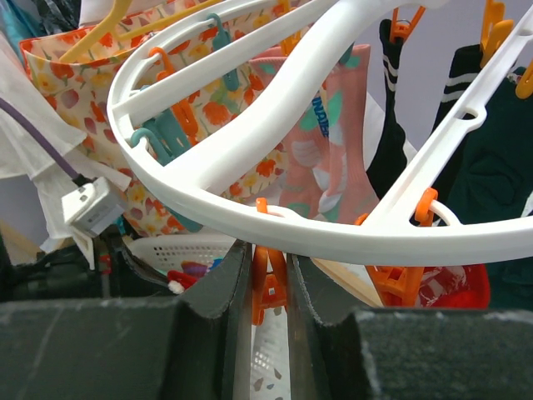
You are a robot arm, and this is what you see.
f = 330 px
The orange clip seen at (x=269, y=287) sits 2.2 cm from the gripper's fingertips.
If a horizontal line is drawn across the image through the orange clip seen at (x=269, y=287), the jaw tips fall above it.
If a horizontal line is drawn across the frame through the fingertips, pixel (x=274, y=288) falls below it.
